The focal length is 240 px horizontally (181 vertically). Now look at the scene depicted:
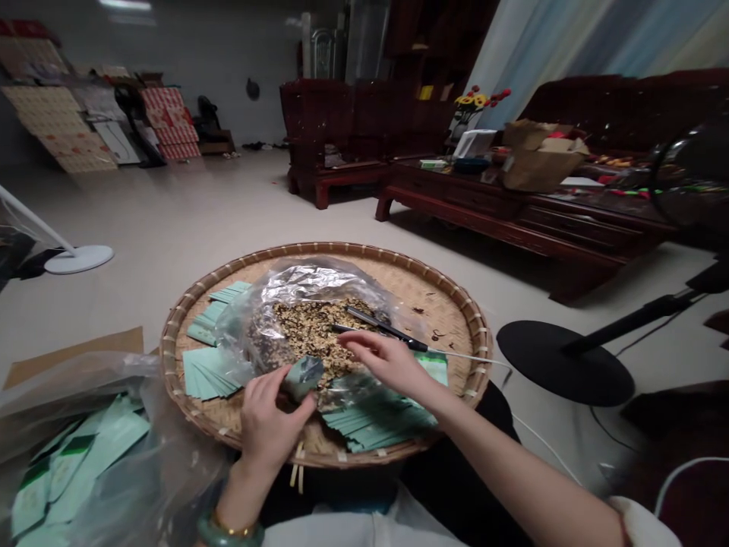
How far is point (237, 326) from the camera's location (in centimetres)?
36.7

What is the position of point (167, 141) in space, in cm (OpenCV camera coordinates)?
(-321.8, -292.1, 329.1)

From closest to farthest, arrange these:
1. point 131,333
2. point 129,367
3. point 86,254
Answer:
point 129,367 < point 131,333 < point 86,254

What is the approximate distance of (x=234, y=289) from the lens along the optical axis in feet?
2.009

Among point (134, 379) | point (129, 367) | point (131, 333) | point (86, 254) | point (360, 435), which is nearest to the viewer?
point (360, 435)

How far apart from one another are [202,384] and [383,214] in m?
1.834

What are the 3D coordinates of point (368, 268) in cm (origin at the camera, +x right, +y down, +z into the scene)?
(0.7, -2.4, 77.7)

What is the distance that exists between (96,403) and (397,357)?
81.4cm

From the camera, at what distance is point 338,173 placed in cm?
191.4

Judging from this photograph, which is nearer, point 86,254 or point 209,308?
point 209,308

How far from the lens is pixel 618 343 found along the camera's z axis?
1.085 metres

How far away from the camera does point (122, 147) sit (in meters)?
2.889

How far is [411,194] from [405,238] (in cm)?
42.5

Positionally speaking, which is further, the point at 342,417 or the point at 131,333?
the point at 131,333

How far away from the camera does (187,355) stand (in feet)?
1.420

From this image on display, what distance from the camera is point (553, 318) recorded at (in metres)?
1.336

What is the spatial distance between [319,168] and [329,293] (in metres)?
1.798

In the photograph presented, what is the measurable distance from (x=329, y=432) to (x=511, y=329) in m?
1.122

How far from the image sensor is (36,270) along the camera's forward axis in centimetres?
107.2

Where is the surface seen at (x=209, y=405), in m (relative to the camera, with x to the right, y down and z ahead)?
(-0.267, 0.306, 0.366)

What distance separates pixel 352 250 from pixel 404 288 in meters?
0.228

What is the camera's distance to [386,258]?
761 millimetres

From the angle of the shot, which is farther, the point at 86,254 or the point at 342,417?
the point at 86,254
